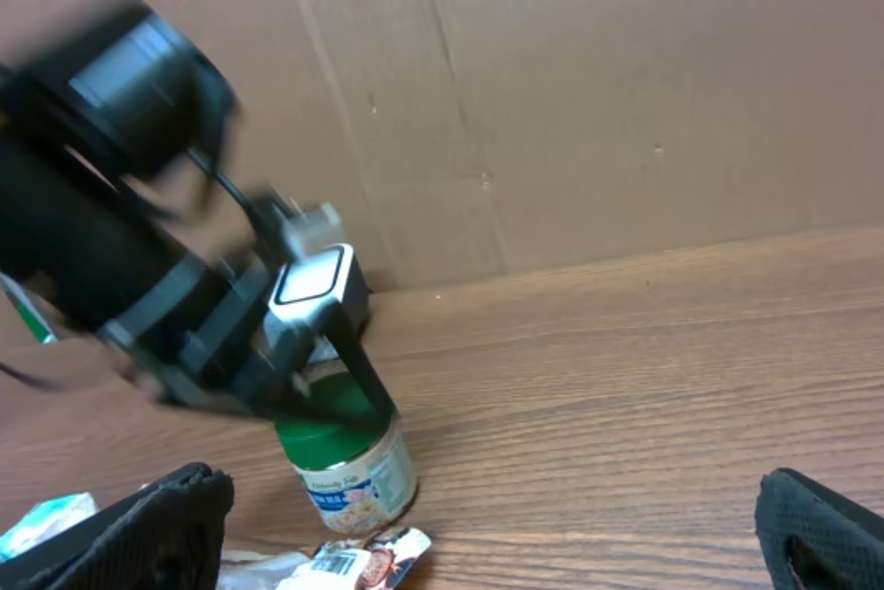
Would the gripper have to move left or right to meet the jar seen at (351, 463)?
left
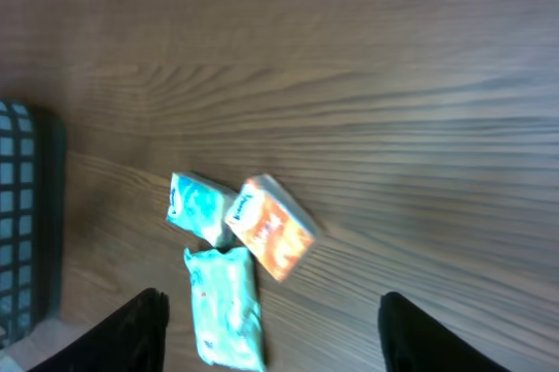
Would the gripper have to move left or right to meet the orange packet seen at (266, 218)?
left
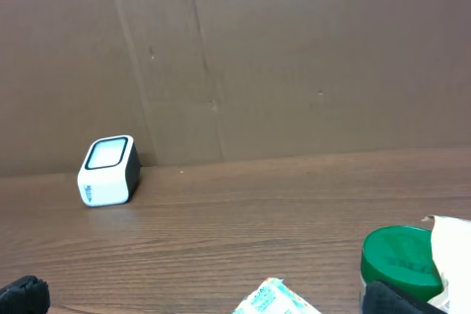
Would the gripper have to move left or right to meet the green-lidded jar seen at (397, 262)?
right
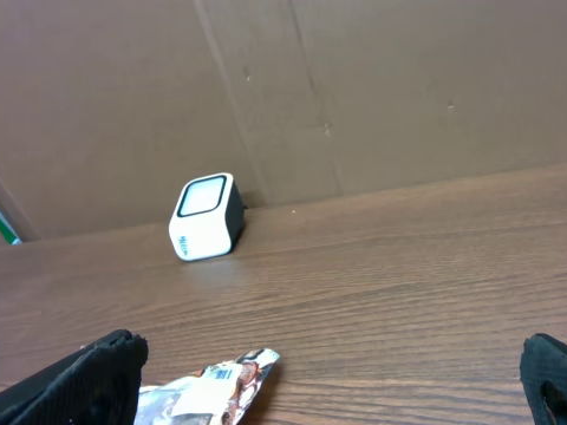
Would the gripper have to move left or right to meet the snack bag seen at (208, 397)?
left
